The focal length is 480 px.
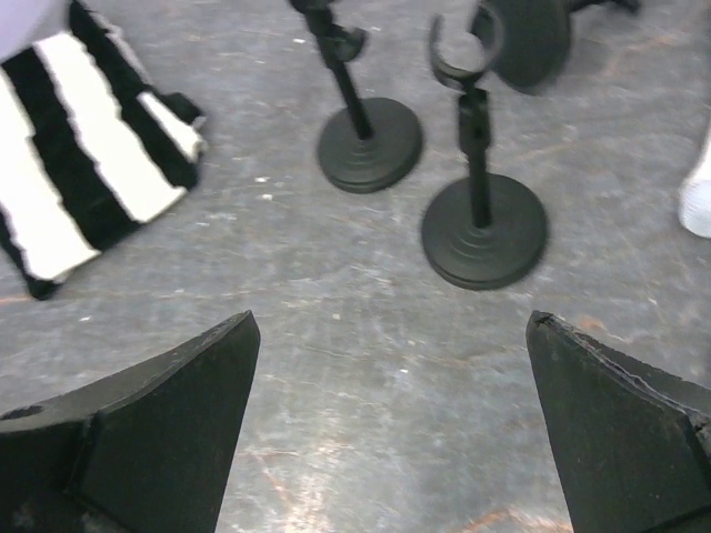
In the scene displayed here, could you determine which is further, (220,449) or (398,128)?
(398,128)

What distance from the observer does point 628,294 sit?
0.37 m

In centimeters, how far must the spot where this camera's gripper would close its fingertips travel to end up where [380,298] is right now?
27.8

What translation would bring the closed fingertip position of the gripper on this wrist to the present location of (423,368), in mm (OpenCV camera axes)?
(45, 66, 241)

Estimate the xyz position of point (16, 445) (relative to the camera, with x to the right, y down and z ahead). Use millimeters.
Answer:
(-39, 21, 59)

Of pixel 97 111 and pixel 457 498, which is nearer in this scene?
pixel 457 498

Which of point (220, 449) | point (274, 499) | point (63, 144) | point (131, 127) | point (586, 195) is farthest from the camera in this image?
point (63, 144)

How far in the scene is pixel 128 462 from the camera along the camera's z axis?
0.266ft

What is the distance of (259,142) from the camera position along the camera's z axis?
543mm

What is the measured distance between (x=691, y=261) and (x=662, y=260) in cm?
2.1

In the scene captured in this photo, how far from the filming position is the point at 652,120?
0.42 metres

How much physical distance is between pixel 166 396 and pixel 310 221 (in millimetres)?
394

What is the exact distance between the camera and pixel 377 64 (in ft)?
1.79

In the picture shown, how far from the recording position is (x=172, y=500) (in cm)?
9.7

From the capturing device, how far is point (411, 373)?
391 mm

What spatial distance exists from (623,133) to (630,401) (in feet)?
1.39

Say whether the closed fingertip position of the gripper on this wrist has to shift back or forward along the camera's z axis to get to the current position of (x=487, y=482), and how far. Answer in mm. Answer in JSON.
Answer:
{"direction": "forward", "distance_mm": 194}

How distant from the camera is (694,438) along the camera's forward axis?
6.4 centimetres

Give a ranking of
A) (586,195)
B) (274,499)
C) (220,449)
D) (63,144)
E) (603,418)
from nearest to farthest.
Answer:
(603,418), (220,449), (274,499), (586,195), (63,144)

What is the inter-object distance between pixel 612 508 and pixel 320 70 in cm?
55.8

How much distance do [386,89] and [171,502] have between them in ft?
1.63

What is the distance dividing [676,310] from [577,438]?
1.032 ft

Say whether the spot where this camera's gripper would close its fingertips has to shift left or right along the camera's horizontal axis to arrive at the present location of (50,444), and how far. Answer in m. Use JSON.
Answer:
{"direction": "left", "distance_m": 0.050}

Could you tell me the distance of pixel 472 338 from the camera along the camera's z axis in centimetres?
38.8

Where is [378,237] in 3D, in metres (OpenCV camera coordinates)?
(0.023, -0.028, 0.453)

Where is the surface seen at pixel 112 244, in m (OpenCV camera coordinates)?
(-0.254, -0.023, 0.528)
